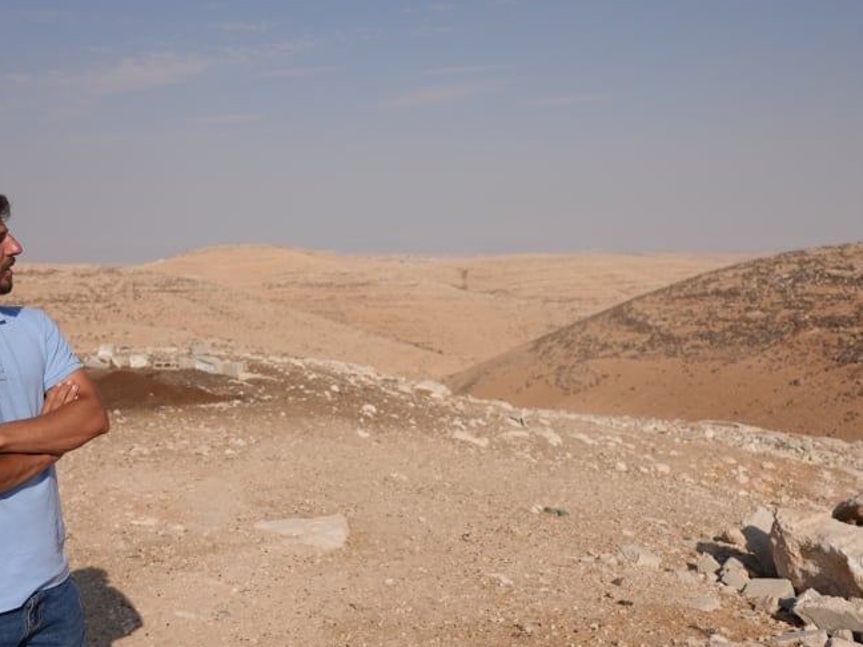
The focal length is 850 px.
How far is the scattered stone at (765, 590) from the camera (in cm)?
563.3
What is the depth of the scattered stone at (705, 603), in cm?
545.7
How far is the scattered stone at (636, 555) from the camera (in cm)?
646.9
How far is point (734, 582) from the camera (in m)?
5.984
